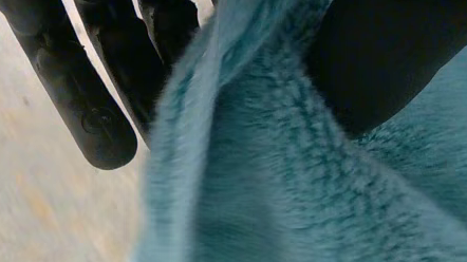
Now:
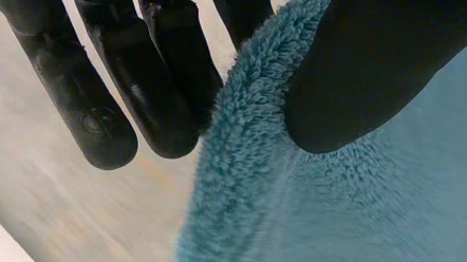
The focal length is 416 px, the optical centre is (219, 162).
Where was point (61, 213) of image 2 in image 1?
out of view
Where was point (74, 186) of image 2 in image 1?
out of view
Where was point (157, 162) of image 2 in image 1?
[43, 192]
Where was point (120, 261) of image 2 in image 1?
out of view
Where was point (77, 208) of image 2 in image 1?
out of view
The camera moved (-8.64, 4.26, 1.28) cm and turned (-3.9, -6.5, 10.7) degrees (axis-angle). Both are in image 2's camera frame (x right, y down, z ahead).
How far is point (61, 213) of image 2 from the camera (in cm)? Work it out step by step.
Match in image 1: out of view, so can't triangulate
Estimated depth ≈ 63.0 cm
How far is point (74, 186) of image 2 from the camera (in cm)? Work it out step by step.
Match in image 1: out of view, so can't triangulate
Estimated depth ≈ 63.4 cm
